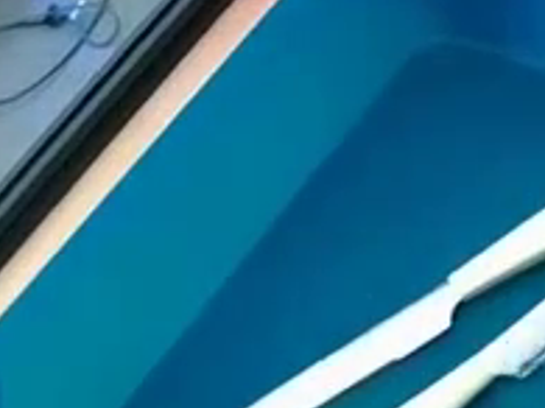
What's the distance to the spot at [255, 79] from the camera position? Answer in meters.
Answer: around 0.361 m
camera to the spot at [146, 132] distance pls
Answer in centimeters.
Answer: around 45.4 cm
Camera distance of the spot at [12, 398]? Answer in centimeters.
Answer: around 33.6 cm
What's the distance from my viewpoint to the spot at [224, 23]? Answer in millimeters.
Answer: around 476 mm
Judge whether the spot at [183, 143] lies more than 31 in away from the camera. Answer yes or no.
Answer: no
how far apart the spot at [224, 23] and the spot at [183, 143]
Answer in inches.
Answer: around 5.8 in
